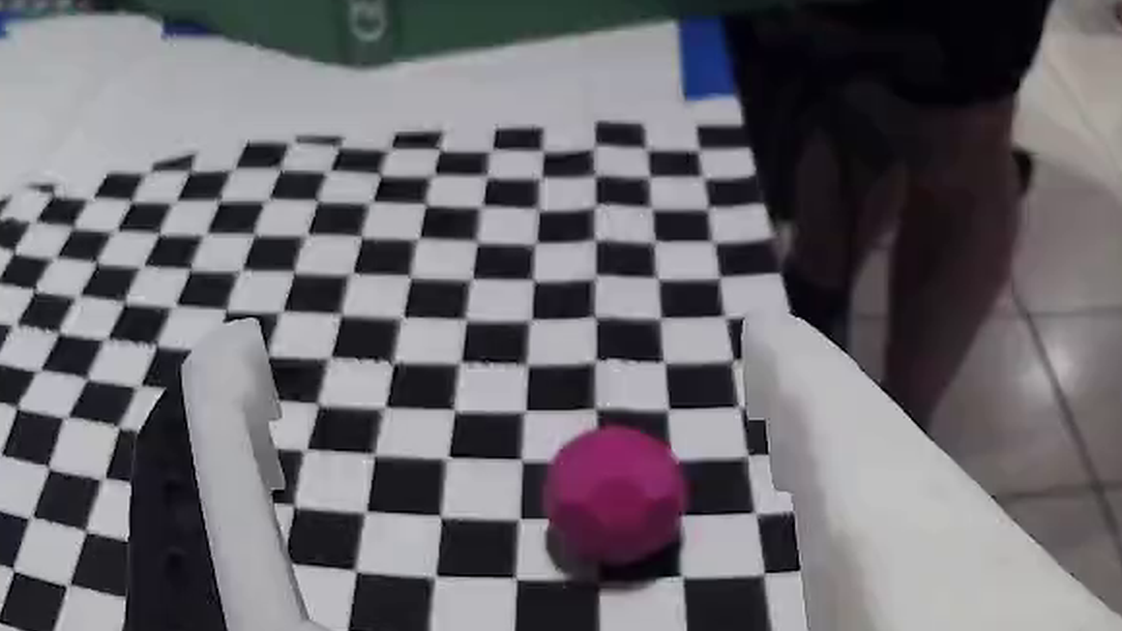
Quick one: depth of the pink ball at (614, 488)? Use centimeters. 22.7 centimetres
Before I pick it up, is the pink ball at (614, 488) wider than 7.9 centimetres? no
